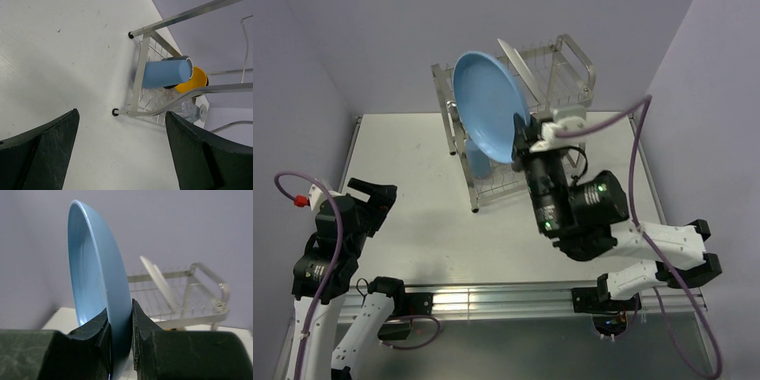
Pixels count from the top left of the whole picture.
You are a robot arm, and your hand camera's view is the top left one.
the counter at x=58, y=55 depth (from camera): 37.7 cm
the surface at x=192, y=147 vs the surface at x=156, y=74 nearer: the surface at x=192, y=147
farther item, the surface at x=12, y=45 vs the blue cup at x=167, y=74: the blue cup at x=167, y=74
